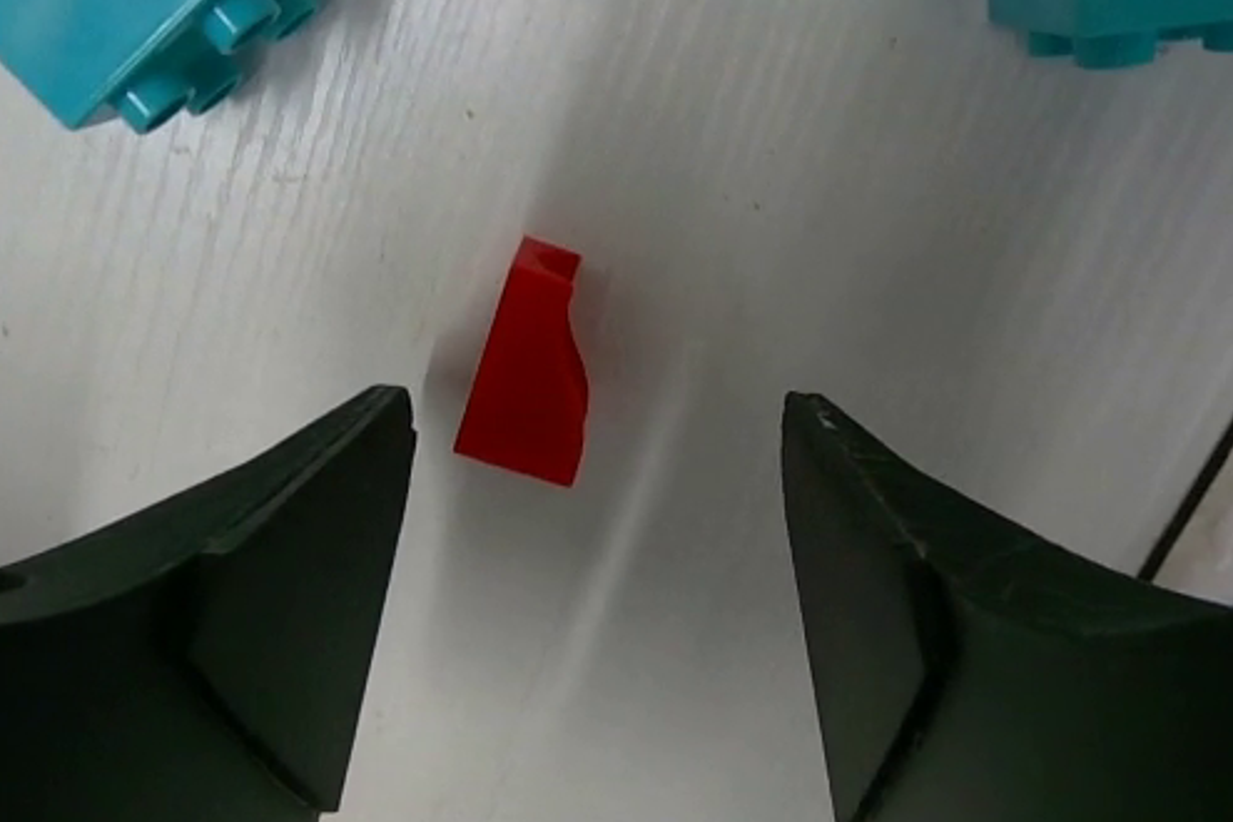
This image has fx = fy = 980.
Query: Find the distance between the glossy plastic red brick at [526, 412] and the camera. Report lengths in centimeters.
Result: Approximately 14.8 cm
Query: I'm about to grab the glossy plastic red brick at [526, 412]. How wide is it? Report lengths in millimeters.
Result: Approximately 15 mm
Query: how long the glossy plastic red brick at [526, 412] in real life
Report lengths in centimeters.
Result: Approximately 3.4 cm
